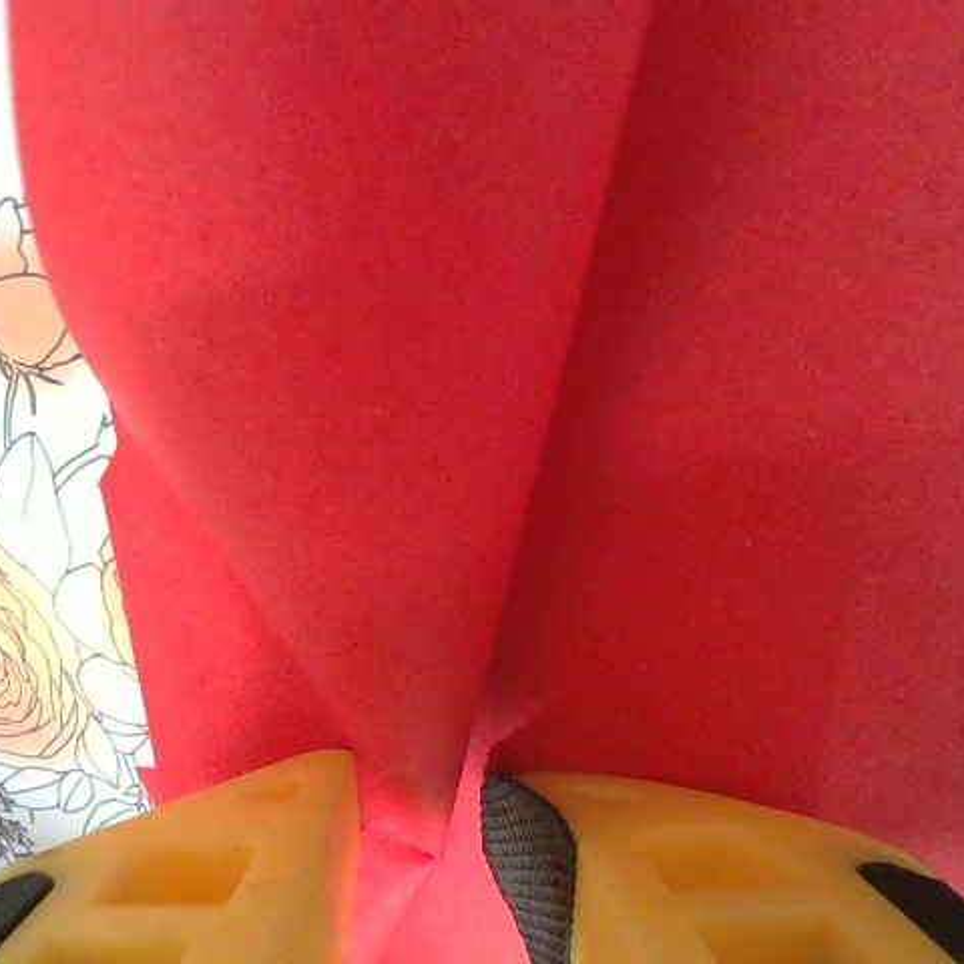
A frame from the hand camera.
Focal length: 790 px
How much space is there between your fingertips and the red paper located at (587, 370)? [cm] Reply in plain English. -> The gap is 5.4 centimetres.
